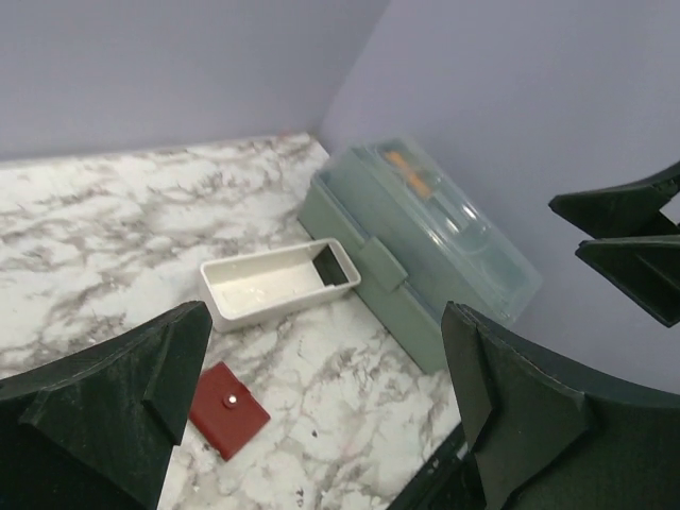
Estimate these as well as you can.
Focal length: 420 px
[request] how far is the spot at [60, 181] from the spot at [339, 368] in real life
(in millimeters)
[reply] 523 millimeters.
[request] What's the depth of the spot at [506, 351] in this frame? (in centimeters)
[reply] 9.6 centimeters.
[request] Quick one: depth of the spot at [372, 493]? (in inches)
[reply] 23.0 inches.
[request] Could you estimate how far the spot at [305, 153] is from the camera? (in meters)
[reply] 0.990 meters.
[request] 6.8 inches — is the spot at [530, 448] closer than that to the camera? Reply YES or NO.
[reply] YES.
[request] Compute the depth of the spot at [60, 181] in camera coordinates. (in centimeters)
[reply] 63.0 centimeters.
